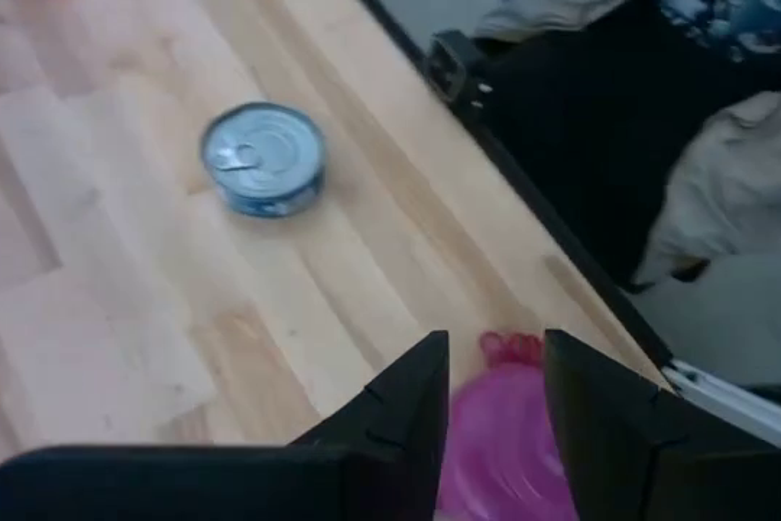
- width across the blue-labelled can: 8.3cm.
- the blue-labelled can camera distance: 34.6cm.
